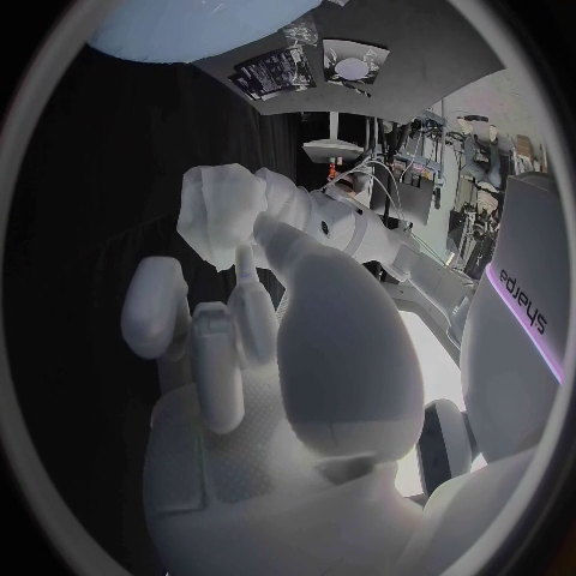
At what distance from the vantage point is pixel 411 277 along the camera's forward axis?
0.382 m

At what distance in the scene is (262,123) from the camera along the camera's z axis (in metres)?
1.185

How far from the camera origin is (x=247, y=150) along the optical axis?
42.29 inches

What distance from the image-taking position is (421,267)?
357 mm

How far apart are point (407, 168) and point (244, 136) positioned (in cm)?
136.8

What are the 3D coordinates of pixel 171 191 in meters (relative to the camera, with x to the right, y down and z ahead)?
(-0.486, -0.332, 0.546)

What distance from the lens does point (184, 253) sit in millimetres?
684

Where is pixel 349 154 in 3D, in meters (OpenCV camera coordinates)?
(0.699, -1.129, 1.398)

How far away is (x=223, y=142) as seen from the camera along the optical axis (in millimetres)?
798

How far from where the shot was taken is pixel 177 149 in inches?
20.21

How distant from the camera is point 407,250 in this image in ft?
1.206

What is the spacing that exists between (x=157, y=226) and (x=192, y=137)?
39.2 cm

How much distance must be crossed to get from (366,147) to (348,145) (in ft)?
0.695

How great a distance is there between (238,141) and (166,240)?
78.2 cm

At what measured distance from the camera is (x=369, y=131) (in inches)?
47.93

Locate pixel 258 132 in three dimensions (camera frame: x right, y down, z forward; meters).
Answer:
(-0.222, -1.102, 1.168)

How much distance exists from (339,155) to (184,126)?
1576 millimetres

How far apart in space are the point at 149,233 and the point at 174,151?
0.307m
